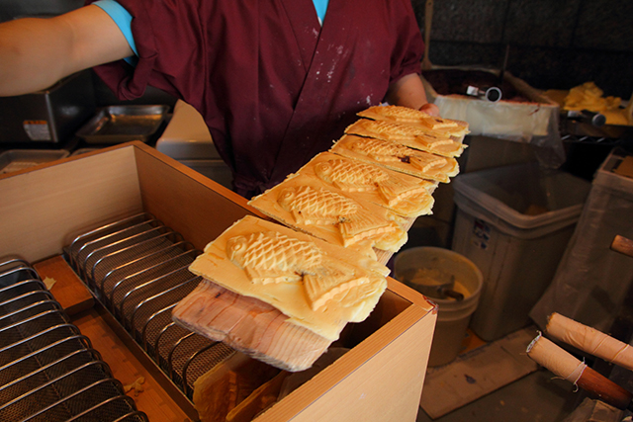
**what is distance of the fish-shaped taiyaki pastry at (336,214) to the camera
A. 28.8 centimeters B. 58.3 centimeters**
B

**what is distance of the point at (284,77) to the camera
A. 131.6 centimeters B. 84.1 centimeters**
B

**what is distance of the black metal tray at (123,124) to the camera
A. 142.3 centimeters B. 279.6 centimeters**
A

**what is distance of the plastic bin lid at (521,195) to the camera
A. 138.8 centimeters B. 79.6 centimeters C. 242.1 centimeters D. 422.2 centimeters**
A

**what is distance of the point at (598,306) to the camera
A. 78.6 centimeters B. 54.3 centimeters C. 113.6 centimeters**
C

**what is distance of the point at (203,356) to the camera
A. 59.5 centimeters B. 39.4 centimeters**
A

